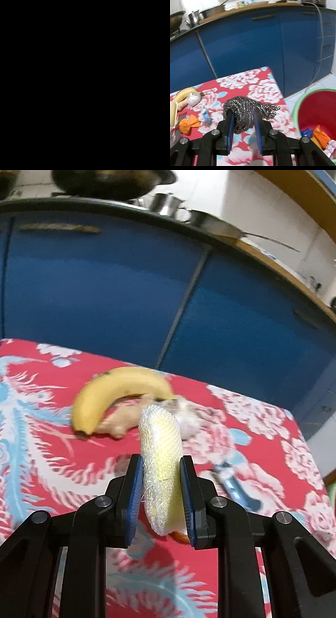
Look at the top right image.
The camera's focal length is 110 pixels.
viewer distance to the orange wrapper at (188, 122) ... 25.0 centimeters
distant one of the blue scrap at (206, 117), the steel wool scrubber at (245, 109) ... The blue scrap
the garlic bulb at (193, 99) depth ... 31.2 centimeters
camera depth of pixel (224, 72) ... 60.3 centimeters
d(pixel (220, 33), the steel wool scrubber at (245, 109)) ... 48.2 centimeters
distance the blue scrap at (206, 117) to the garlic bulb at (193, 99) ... 9.5 centimeters
